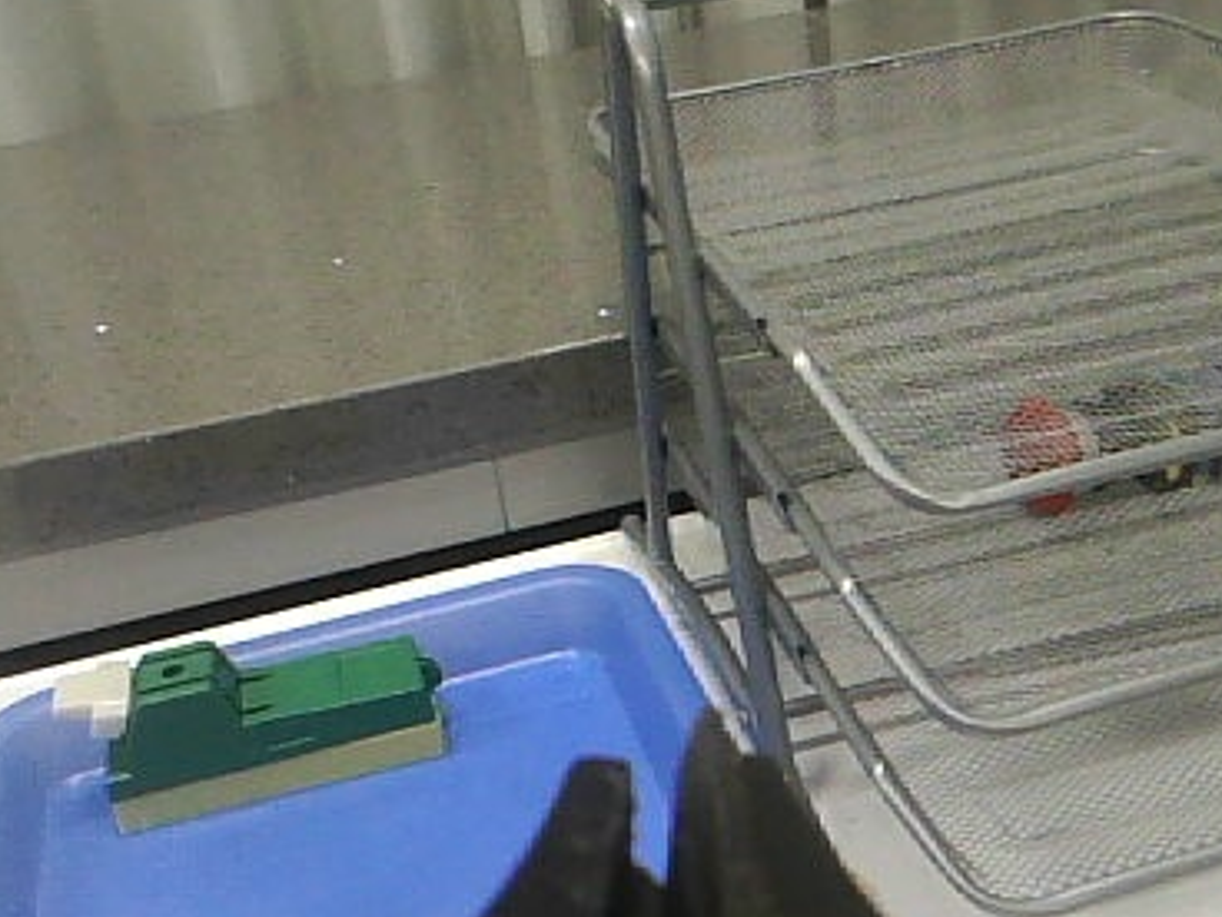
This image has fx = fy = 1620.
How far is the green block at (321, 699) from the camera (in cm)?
56.9
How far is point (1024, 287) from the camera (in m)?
0.549
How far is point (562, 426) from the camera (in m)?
0.733
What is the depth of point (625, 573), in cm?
65.5
